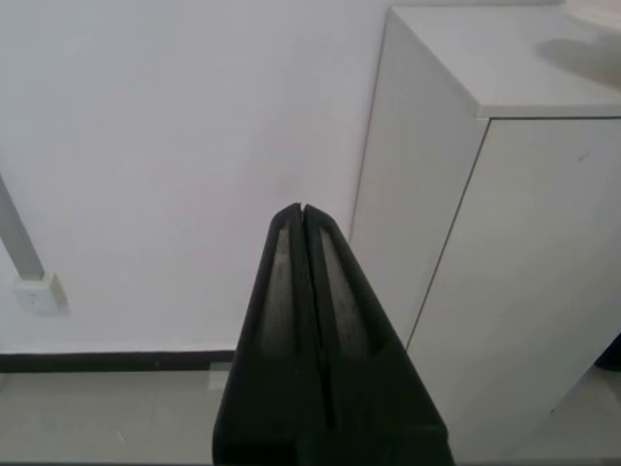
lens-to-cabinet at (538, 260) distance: 487mm
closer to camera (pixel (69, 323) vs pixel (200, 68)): pixel (200, 68)
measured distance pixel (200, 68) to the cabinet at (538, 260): 497mm
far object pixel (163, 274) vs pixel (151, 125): pixel (163, 274)
